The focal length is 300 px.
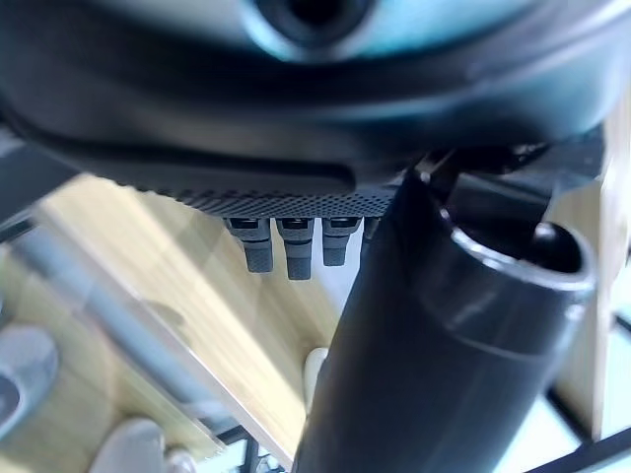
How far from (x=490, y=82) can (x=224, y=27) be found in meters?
0.038

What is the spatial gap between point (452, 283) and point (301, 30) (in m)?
0.045

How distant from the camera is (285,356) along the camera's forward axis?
40.9 cm

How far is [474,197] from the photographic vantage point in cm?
5.5

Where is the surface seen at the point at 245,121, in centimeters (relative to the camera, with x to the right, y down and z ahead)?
(-1.4, -2.1, 4.8)

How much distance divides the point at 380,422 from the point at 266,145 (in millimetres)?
64

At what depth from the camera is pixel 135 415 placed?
1.712 ft

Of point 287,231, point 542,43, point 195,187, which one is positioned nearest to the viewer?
point 542,43

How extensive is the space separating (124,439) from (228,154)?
624 millimetres

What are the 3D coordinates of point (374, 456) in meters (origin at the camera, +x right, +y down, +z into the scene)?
(0.011, 0.049, 0.072)

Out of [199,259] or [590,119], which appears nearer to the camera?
[590,119]

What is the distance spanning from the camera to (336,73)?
0.044 m

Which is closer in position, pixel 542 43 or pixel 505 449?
pixel 542 43

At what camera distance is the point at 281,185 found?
0.211ft

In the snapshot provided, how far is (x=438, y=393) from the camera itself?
2.36 inches

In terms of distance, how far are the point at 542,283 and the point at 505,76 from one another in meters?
0.032

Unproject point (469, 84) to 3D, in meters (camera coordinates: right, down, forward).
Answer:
(0.021, -0.025, 0.044)

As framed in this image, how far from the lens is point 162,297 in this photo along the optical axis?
0.239 m

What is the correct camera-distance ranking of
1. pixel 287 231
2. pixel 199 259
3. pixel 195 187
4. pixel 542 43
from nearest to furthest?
pixel 542 43, pixel 195 187, pixel 287 231, pixel 199 259

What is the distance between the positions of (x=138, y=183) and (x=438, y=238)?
0.059 meters

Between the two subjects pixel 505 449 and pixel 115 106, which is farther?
pixel 505 449

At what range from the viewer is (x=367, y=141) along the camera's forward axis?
0.053m

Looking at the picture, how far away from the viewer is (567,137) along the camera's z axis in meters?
0.053
